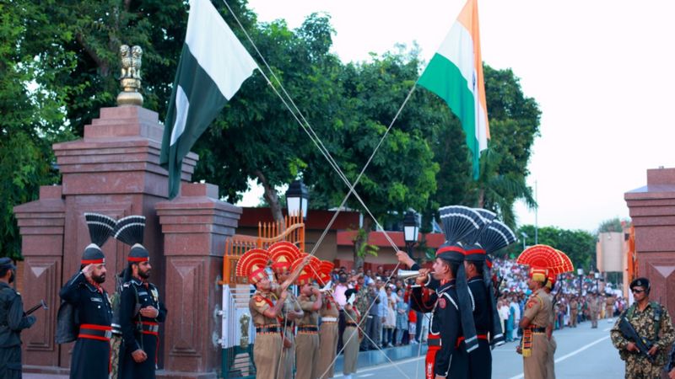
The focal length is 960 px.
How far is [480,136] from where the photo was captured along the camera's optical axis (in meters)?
13.8

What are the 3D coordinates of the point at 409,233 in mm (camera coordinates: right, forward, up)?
(1841, 24406, -1131)

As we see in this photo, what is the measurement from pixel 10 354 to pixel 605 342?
2438 cm

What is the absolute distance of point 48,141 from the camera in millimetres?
19781

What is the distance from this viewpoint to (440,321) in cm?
878

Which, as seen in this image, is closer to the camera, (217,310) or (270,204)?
(217,310)

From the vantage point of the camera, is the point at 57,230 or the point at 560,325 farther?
the point at 560,325

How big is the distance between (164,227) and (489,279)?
5.49 m

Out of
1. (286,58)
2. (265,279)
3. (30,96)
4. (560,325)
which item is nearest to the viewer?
(265,279)

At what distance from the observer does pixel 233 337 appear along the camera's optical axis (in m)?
14.0

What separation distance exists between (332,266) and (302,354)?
176 cm

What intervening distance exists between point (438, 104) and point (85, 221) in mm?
33712

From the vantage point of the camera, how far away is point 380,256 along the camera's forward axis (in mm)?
49781

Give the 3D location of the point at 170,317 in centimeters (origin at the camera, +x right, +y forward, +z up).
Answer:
(-239, 1364, -182)

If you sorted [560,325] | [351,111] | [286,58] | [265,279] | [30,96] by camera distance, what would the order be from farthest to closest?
1. [560,325]
2. [351,111]
3. [286,58]
4. [30,96]
5. [265,279]

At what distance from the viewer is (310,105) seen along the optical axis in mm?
28125

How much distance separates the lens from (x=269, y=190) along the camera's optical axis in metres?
28.9

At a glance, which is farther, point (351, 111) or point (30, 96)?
point (351, 111)

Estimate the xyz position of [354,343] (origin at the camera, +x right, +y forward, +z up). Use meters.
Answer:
(0.32, 17.92, -2.89)

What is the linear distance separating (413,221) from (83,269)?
14.6 m

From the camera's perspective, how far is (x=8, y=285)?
10.5m

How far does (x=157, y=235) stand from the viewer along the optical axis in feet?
45.8

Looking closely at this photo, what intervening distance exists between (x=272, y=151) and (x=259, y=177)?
113 centimetres
